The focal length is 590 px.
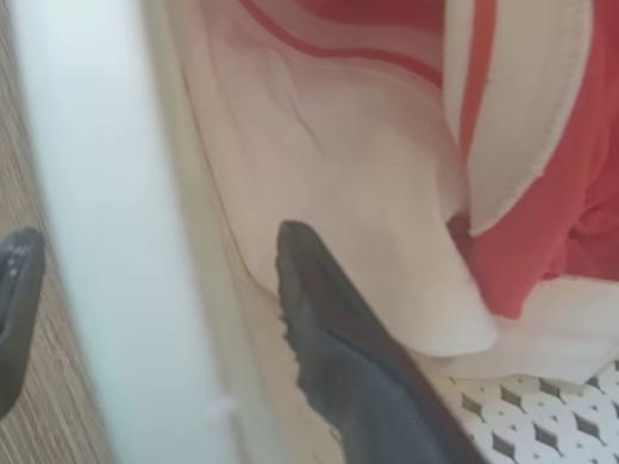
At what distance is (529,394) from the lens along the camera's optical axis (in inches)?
7.20

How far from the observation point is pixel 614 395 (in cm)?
18.5

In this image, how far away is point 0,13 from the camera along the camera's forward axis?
17.9 centimetres

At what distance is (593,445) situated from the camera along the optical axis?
17.3cm

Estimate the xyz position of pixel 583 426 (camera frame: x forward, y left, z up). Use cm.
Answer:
(17.8, -7.1, -5.1)

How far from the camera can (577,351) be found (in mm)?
184

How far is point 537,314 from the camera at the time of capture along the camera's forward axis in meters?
0.176

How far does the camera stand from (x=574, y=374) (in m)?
0.186

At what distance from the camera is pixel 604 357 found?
18.8cm

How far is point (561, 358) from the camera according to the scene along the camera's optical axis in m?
0.183
